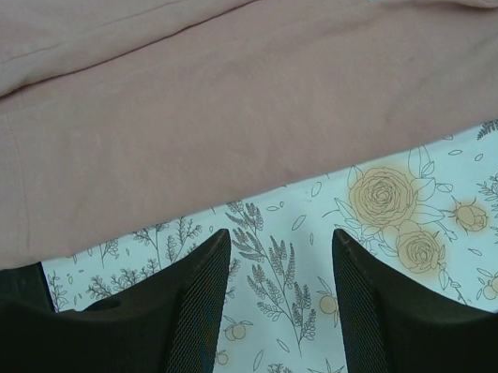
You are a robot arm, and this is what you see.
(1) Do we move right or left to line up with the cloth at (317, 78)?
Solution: Right for the cloth at (317, 78).
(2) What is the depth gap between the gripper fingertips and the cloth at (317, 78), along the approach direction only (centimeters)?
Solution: Approximately 14cm.
